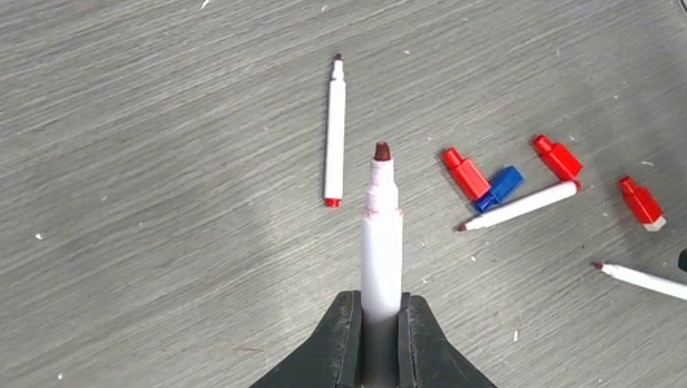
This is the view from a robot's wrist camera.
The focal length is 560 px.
Q: So how far is the surface at <374, 273> from the surface at <588, 27>? Round it.
A: 12 inches
Q: What's the range from the camera to the surface at <374, 273>? Round it.
A: 5 inches
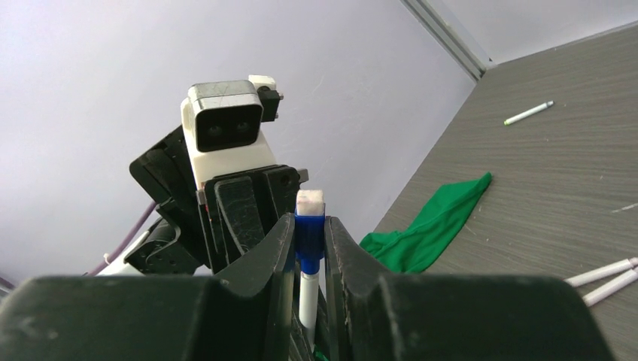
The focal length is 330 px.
Q: So how far is the surface at <566, 162> from the surface at <271, 185>? Round it.
A: 18 inches
Q: What's the range from the camera to the surface at <267, 266>? Round it.
A: 3 inches
